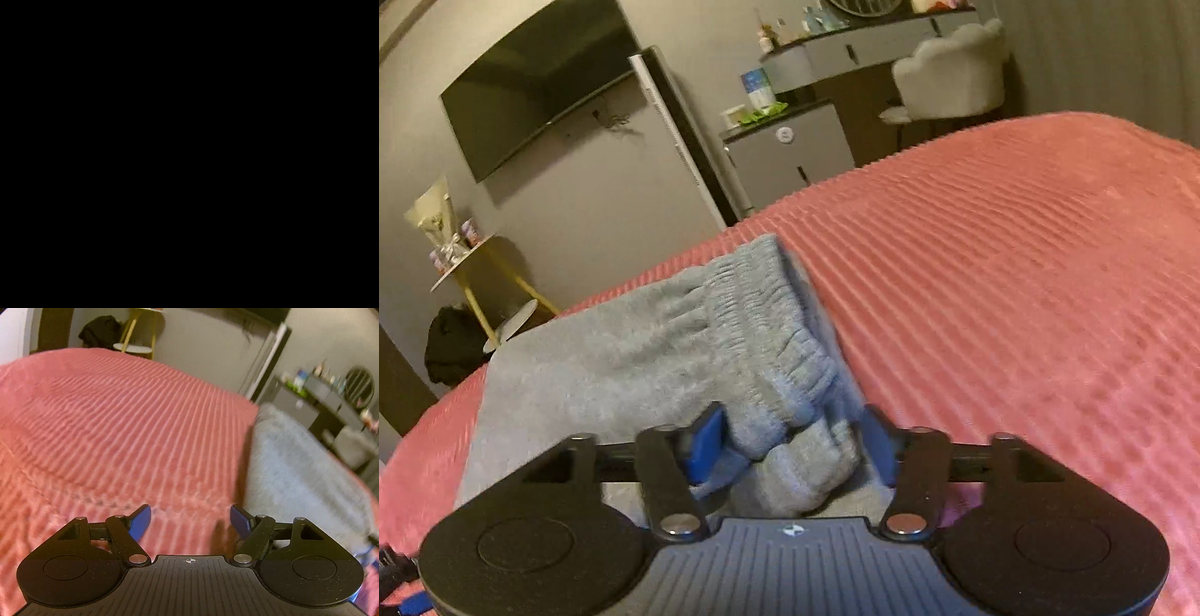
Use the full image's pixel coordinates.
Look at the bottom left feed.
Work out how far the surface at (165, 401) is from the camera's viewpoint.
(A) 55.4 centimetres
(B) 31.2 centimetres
(B)
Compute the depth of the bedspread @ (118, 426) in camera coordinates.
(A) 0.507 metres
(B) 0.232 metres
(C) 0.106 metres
(B)
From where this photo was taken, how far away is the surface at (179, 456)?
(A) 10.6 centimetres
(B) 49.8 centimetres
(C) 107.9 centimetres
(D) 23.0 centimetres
(D)
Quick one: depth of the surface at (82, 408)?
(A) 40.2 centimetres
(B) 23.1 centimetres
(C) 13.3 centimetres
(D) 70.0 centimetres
(B)
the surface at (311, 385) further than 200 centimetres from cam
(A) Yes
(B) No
(B)
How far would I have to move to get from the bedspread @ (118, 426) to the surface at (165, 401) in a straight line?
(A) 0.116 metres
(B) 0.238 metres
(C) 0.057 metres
(A)
